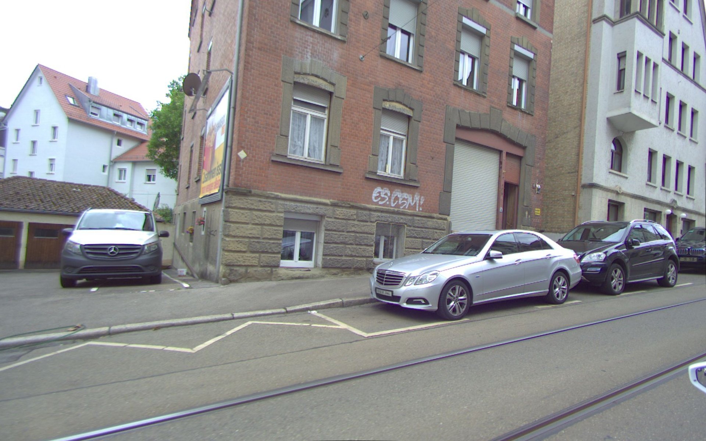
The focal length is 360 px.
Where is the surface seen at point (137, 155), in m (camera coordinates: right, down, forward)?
(-20.88, -6.24, 34.65)

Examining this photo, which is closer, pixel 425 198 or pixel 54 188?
pixel 425 198

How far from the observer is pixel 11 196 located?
16326 mm

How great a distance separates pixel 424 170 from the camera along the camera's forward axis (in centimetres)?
1090

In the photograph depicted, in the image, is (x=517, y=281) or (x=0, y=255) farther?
(x=0, y=255)

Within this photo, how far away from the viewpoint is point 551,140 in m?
17.4

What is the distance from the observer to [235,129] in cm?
816

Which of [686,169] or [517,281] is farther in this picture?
[686,169]

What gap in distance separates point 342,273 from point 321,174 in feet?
8.26

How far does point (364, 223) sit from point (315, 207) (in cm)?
152

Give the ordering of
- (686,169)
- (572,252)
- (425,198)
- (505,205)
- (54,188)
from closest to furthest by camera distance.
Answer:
(572,252)
(425,198)
(505,205)
(54,188)
(686,169)

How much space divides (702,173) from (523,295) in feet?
77.4

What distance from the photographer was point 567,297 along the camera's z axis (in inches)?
303

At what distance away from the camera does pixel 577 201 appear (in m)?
16.2

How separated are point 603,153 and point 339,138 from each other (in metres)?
13.6

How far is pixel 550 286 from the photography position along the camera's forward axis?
7180 mm

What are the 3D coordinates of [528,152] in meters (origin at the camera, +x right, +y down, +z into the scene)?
(6.45, -2.52, 13.51)

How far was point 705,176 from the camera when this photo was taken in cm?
2340

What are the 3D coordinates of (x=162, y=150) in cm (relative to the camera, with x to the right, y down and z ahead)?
(-1498, -542, 2810)

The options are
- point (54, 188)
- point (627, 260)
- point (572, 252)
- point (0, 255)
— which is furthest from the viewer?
point (54, 188)

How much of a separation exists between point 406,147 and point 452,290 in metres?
5.77

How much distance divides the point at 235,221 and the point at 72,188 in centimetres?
1786

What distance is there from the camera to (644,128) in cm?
1834
